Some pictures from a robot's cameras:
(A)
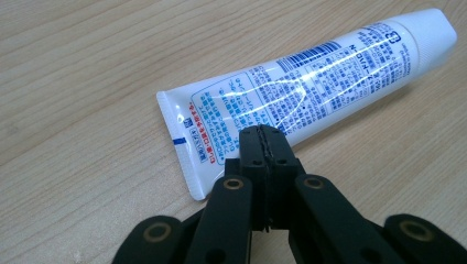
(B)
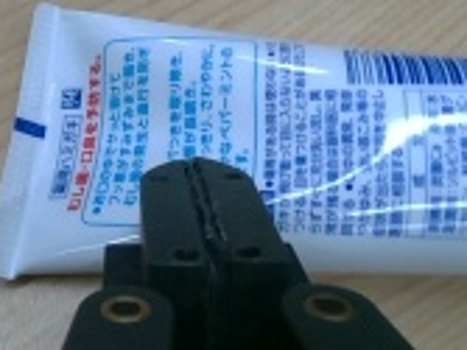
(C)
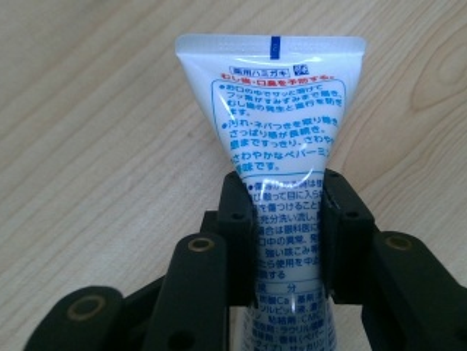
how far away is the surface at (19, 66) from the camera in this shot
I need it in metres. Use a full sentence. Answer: The estimated depth of the surface at (19, 66) from the camera is 0.146 meters.
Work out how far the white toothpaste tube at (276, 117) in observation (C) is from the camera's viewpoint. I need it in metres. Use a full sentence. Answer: The white toothpaste tube at (276, 117) in observation (C) has a depth from the camera of 0.093 meters.
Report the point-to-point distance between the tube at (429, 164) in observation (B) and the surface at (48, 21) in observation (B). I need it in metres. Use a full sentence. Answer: The vector from the tube at (429, 164) in observation (B) to the surface at (48, 21) in observation (B) has a length of 0.086 meters.
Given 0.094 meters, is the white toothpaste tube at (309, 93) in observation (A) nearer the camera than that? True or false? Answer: false
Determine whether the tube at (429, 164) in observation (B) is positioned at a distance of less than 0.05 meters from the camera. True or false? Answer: false
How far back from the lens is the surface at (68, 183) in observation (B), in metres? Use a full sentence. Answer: From where the picture was taken, the surface at (68, 183) in observation (B) is about 0.121 meters away.
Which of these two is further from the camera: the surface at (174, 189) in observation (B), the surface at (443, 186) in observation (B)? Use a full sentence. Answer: Of the surface at (174, 189) in observation (B) and the surface at (443, 186) in observation (B), the more distant from the viewpoint is the surface at (443, 186) in observation (B).
